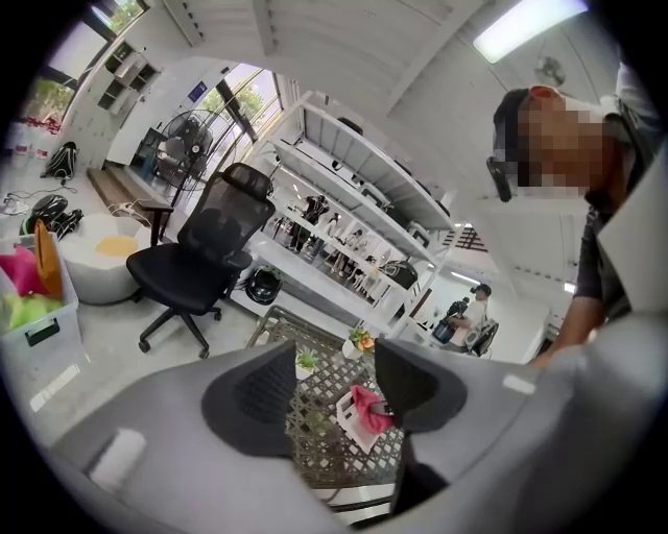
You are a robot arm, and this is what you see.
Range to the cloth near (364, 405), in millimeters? 330
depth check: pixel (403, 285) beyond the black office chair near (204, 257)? Yes.
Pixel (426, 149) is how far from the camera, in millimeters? 1668
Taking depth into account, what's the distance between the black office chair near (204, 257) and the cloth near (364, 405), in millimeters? 1159
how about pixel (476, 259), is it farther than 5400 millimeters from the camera No.
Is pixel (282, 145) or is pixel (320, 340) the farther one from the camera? pixel (282, 145)
